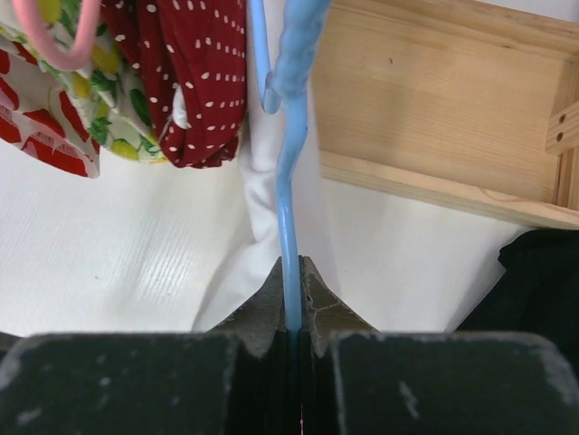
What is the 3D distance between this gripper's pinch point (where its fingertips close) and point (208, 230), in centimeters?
32.3

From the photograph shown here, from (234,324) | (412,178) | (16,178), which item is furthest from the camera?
(16,178)

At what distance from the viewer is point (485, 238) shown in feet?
1.491

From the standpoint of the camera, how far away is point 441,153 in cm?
46.5

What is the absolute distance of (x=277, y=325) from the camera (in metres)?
0.083

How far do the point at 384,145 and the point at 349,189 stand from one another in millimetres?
68

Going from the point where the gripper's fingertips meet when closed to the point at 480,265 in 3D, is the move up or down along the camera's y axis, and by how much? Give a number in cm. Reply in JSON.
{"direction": "down", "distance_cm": 3.9}

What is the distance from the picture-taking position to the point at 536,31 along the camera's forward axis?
0.452 meters

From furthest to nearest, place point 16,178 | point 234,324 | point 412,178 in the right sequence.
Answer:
point 16,178 → point 412,178 → point 234,324

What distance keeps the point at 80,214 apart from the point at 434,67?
0.463m

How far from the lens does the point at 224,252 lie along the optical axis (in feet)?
1.489

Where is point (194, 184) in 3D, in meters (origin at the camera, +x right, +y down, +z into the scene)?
(-0.113, -0.039, 0.466)

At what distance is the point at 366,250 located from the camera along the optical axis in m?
0.454

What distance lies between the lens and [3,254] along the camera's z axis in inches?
17.85

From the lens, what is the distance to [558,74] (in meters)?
0.481

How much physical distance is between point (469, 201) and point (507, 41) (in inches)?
8.76

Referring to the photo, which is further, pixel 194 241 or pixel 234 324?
pixel 194 241

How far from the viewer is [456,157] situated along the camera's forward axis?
0.464 m

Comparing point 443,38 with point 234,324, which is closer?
point 234,324

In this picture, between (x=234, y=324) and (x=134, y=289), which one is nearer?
(x=234, y=324)

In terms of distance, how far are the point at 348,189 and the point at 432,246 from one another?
118mm

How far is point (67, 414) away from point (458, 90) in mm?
530

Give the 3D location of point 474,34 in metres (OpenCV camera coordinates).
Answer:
(0.231, -0.227, 0.480)

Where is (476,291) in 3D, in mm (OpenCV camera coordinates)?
(216, 85, 445)

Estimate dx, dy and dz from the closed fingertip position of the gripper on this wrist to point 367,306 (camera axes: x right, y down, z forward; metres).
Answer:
(0.088, 0.085, 0.295)

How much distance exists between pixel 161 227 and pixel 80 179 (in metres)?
0.114

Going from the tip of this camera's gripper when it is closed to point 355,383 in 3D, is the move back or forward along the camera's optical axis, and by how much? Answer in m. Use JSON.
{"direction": "back", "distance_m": 0.118}
